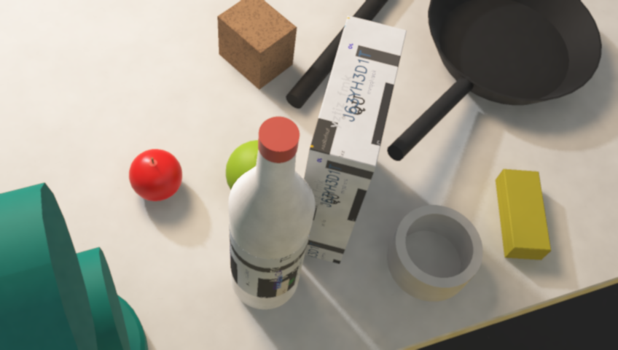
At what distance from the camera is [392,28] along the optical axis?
2.072 feet

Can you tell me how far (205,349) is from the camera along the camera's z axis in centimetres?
69.8

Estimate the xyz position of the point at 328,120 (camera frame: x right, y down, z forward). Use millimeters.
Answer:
(17, -47, 575)

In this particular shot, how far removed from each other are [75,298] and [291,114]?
0.53 meters

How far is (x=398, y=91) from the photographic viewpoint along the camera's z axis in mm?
883

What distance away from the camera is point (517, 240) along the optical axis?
758mm

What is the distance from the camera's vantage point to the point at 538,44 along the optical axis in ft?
3.09

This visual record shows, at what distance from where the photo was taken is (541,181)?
0.84m

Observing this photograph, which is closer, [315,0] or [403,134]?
[403,134]

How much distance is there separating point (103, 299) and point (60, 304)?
0.23 metres

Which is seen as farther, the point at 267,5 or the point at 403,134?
the point at 267,5

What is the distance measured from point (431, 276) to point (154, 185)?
318 millimetres

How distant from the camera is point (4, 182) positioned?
2.516 ft

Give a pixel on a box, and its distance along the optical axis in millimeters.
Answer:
[256, 41], 805 millimeters

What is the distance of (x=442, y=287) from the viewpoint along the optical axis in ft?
2.31

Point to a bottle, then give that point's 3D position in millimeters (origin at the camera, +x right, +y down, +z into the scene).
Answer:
(270,219), at (-32, 37, 545)

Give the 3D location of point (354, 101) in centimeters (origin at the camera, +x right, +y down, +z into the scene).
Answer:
(4.0, -6.5, 58.7)

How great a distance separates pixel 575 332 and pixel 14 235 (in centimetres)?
157.2
